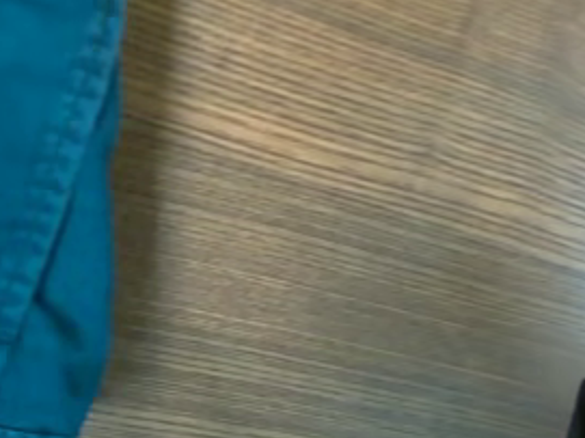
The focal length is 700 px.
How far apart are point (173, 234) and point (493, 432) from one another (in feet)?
0.446

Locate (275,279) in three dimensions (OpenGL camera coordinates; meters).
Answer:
(-0.006, -0.019, -0.229)

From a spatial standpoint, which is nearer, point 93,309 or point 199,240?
point 93,309

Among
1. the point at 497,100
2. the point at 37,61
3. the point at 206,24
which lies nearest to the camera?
the point at 37,61

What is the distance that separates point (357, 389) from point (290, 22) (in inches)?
4.88

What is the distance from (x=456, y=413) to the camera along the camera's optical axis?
0.254m

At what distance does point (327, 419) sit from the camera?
9.48 inches

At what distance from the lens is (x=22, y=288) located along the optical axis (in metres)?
0.166

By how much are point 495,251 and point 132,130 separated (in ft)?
0.431

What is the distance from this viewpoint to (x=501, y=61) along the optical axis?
0.791ft

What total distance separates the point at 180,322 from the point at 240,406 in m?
0.035

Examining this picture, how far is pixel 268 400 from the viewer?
234mm

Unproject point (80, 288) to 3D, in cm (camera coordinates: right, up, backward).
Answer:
(-5.2, -1.7, -17.2)

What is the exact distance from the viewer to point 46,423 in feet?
0.559

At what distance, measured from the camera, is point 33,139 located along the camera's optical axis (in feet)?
0.520

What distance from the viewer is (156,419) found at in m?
0.225

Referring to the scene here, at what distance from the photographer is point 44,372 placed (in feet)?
0.558

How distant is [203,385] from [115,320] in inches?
1.40

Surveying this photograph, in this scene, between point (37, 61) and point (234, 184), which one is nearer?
point (37, 61)

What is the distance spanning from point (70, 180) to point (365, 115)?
105 millimetres

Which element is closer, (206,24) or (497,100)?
(206,24)

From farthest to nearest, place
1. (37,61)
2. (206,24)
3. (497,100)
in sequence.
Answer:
(497,100), (206,24), (37,61)

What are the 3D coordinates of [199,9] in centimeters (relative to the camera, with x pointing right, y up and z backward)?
(-2.9, 6.5, -21.1)
